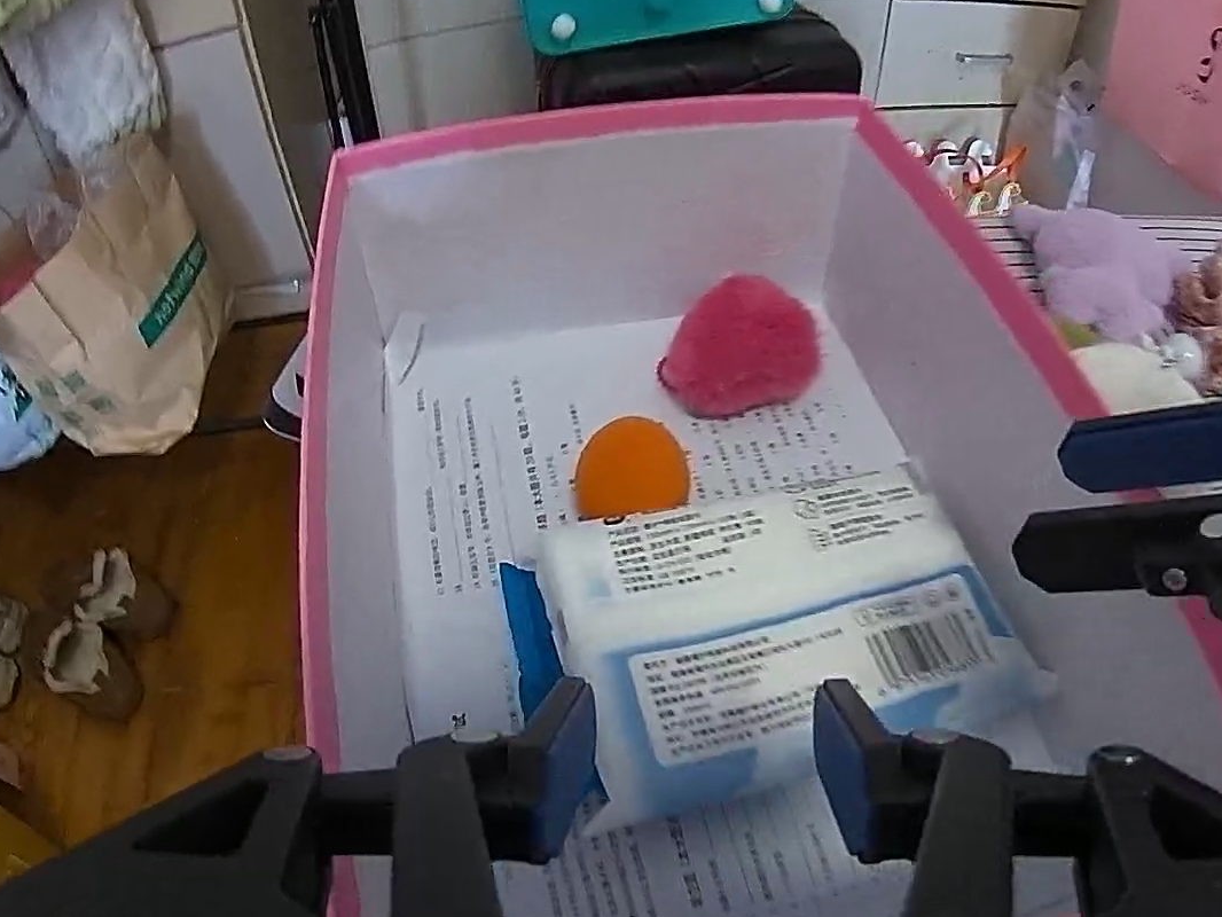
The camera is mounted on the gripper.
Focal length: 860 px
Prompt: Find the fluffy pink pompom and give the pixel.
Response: (744,344)

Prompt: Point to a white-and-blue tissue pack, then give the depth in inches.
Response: (784,619), 10.0 inches

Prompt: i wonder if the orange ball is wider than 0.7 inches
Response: yep

